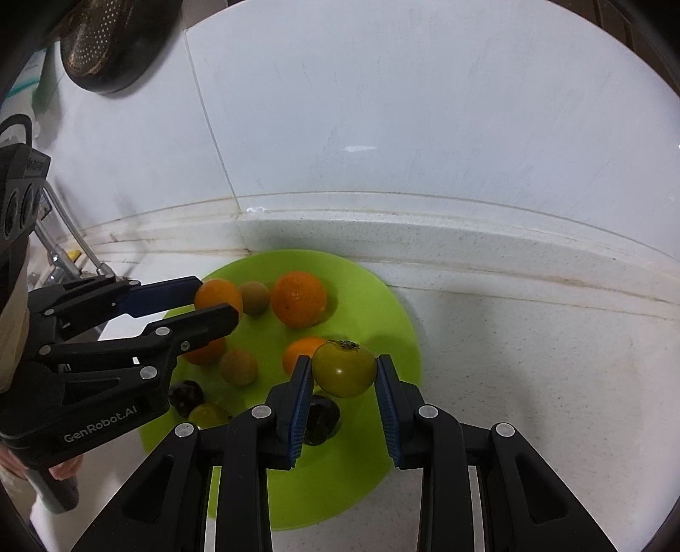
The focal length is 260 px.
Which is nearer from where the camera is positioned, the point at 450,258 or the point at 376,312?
the point at 376,312

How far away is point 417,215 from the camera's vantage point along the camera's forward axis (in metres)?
0.205

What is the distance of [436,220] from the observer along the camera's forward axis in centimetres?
20.0

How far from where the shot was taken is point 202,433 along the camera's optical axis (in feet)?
0.226

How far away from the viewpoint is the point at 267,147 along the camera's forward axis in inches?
7.47

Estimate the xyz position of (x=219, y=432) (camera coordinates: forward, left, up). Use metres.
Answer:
(0.071, 0.041, -0.047)

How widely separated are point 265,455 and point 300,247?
20.9 centimetres

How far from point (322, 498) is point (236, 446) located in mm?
83

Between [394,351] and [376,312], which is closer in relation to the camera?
[394,351]

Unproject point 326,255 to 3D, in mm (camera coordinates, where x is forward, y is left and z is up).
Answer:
(222, 14, 31)

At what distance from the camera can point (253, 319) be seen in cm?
20.6

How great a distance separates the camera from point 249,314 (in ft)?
0.668

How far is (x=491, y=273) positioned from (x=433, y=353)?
0.333ft

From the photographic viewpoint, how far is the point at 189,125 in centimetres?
17.6

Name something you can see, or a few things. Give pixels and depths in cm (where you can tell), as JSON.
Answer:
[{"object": "large orange", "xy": [298, 299], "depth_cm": 17.4}, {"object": "dark strainer", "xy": [102, 47]}, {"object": "green tomato", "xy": [344, 370], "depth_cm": 10.6}, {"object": "lime green plate", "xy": [395, 322], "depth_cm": 17.3}]

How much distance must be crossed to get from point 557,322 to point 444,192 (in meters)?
0.150

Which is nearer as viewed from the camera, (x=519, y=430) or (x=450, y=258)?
(x=519, y=430)

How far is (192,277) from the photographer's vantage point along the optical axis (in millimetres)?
151
